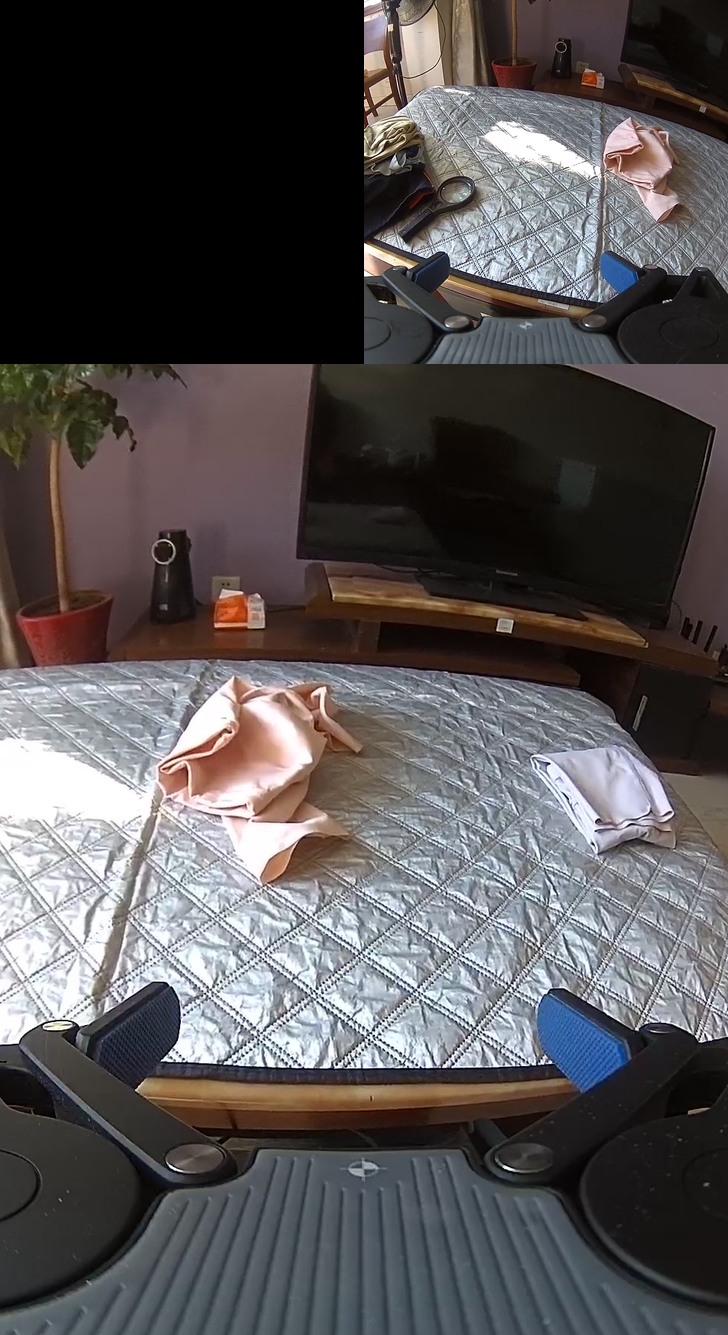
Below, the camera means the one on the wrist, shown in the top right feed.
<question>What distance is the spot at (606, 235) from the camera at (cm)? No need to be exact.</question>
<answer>36 centimeters</answer>
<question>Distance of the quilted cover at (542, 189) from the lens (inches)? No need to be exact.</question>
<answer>17 inches</answer>
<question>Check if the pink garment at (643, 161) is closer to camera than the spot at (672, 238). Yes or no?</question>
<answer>no</answer>
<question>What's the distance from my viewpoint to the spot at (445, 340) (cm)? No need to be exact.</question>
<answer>5 centimeters</answer>
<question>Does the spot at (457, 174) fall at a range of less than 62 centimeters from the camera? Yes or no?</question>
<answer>yes</answer>
